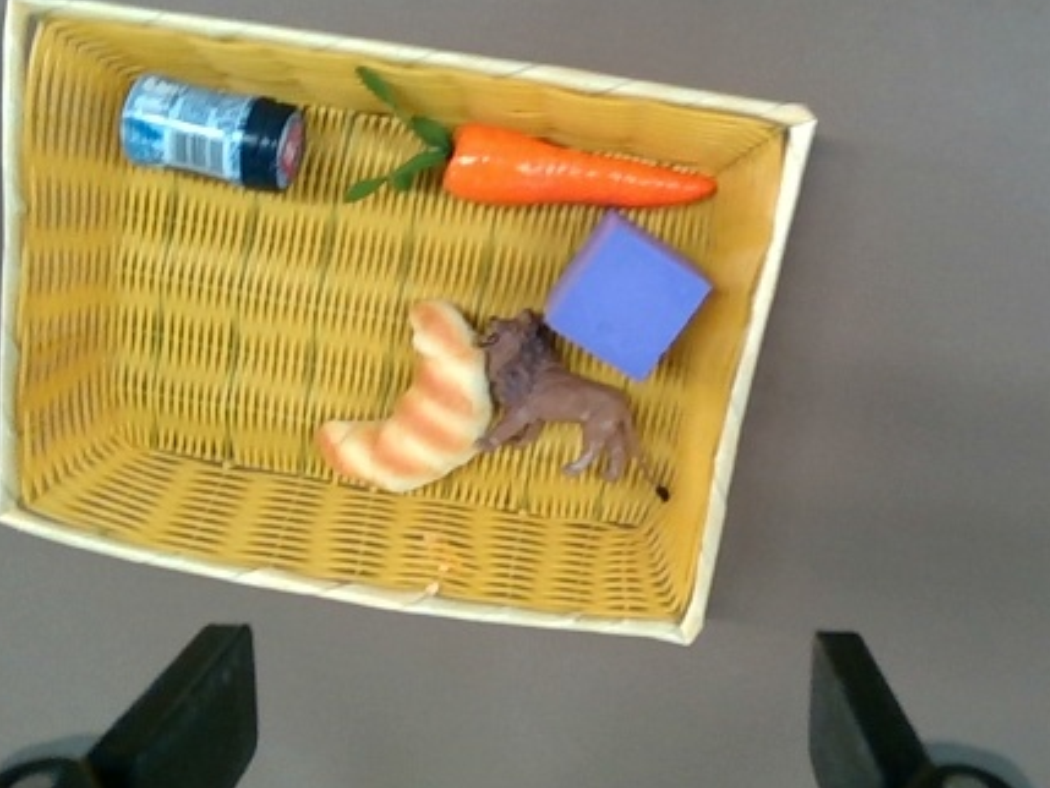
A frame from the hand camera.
What gripper opening do I need for the purple block at x=630, y=292?
(A) 6.5 cm (B) 10.0 cm (C) 4.2 cm (D) 2.7 cm
A

How far is the yellow basket at x=194, y=321 from where the picture was taken?
(A) 84.1 cm (B) 130.0 cm (C) 54.4 cm
C

How broad is the yellow basket at x=194, y=321?
(A) 38.6 cm (B) 19.0 cm (C) 4.6 cm (D) 9.3 cm
A

